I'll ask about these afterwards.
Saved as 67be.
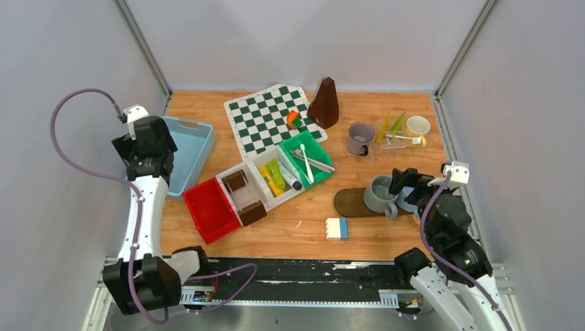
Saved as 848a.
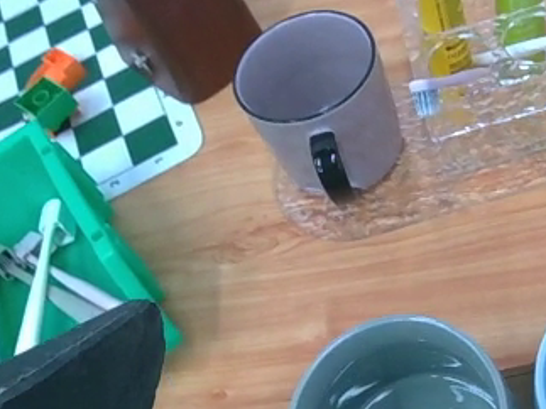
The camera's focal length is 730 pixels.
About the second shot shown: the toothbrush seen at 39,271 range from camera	19.5 inches.
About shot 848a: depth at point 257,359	17.4 inches.
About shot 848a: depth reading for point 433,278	16.8 inches.
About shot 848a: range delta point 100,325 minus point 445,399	-8.5 inches.
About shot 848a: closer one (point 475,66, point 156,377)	Point 156,377.
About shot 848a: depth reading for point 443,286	16.6 inches.
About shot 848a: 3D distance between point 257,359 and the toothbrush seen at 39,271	6.1 inches.
